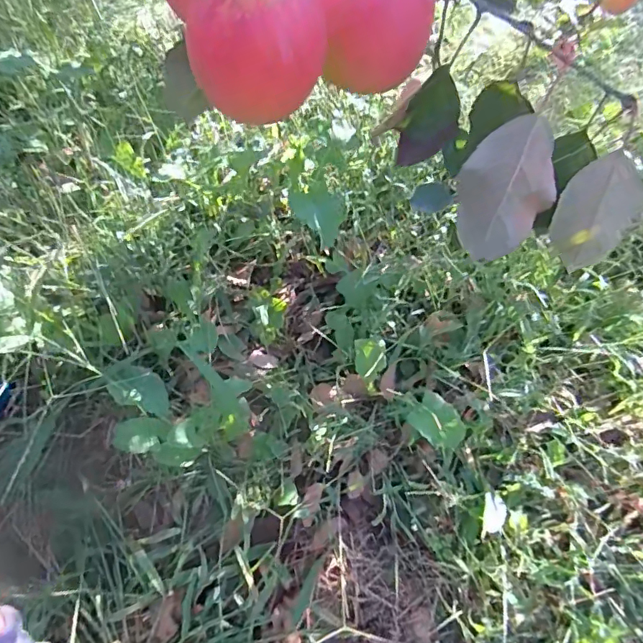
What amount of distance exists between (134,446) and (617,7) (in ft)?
4.170

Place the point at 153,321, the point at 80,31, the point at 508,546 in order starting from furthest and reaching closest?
1. the point at 80,31
2. the point at 153,321
3. the point at 508,546

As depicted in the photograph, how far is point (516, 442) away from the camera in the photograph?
26.30 inches

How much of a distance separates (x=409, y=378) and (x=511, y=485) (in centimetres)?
18.5

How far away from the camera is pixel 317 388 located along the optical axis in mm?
699

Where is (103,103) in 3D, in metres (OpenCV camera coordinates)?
(-0.466, -0.467, 1.018)

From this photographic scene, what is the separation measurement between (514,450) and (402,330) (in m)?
0.209

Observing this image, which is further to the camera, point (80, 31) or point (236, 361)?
point (80, 31)

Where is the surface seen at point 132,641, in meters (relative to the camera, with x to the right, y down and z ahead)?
(-0.212, 0.355, 0.590)

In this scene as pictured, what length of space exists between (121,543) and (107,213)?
48.6 centimetres

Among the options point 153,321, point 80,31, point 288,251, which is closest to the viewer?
point 153,321

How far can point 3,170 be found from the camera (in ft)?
2.844

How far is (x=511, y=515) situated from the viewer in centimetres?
62.0

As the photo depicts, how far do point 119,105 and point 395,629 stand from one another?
1.049 meters

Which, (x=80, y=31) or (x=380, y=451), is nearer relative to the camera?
(x=380, y=451)

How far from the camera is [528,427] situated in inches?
26.71

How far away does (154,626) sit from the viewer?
586 mm

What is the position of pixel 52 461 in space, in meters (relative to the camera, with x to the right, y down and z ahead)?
(-0.343, 0.175, 0.646)

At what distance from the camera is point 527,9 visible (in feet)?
1.926

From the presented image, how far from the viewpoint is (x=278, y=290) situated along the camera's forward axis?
32.06 inches

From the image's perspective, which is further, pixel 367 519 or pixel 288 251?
pixel 288 251

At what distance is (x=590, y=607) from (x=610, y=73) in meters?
1.515

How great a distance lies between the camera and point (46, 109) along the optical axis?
3.096ft
